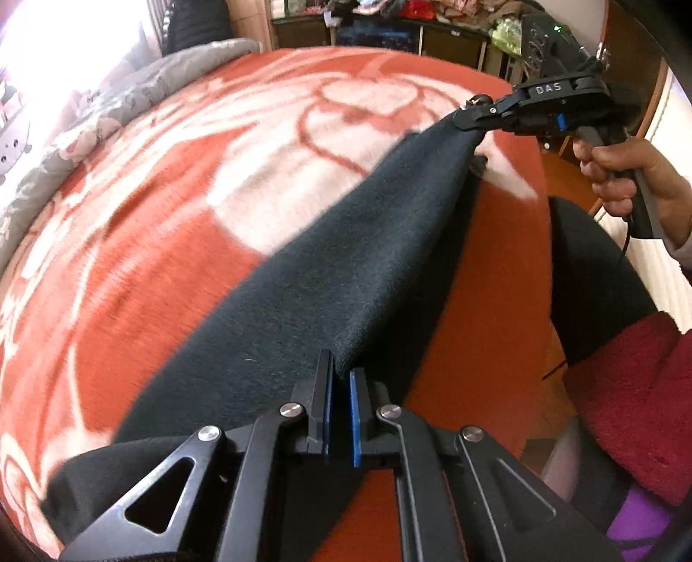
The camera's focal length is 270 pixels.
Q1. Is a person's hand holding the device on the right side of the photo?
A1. Yes, a hand is gripping the device's handle.

Q2. Along the viewing direction, how far away is the dark pants near (346, 277) in cm?
A2. 16.4 centimeters

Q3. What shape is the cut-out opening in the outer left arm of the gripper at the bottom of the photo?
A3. The opening is roughly triangular.

Q4. How far do you reckon point (261, 194) is from the dark pants near (346, 277) in cm?
A4. 17.1 centimeters

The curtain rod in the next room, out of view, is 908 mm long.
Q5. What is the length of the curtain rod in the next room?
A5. 908 mm

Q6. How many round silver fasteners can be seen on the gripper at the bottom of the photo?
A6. There are four round silver fasteners.

